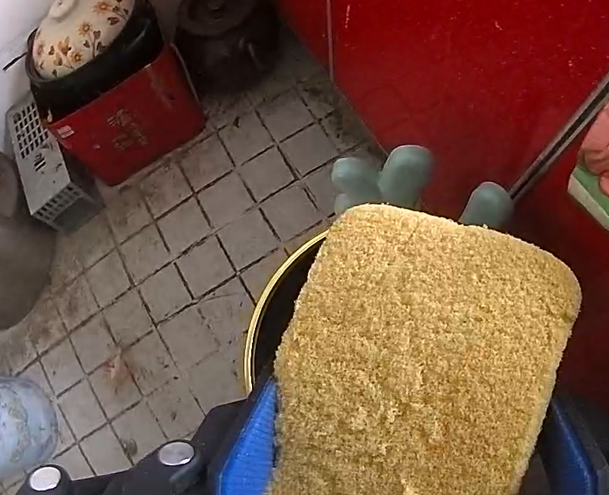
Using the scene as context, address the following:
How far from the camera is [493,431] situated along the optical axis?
81 mm

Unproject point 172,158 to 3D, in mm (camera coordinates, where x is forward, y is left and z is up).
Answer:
(971, 287, 185)

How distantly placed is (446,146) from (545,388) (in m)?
0.504

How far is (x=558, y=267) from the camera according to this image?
0.304 ft

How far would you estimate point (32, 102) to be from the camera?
0.873 metres

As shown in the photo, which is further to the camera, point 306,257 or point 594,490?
point 306,257

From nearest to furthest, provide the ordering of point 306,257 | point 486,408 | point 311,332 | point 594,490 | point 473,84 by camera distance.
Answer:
1. point 594,490
2. point 486,408
3. point 311,332
4. point 306,257
5. point 473,84

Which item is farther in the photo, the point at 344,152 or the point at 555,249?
the point at 344,152

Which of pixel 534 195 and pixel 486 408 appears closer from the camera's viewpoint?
pixel 486 408

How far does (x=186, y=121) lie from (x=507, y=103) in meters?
0.691

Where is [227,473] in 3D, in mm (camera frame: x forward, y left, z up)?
(75, 15, -39)

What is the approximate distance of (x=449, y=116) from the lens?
497 millimetres

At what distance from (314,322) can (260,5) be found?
869mm

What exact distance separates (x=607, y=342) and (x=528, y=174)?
21.2 cm

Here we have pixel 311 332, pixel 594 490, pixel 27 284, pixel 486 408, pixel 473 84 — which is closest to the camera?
pixel 594 490

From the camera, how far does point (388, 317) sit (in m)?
0.100

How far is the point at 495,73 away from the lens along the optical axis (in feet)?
1.200

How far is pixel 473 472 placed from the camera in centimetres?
7.9

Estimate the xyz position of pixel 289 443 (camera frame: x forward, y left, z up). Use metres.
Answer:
(0.098, 0.005, -0.043)

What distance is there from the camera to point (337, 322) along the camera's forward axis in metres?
0.105

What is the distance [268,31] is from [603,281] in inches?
29.84

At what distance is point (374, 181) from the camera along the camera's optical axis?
0.485 meters
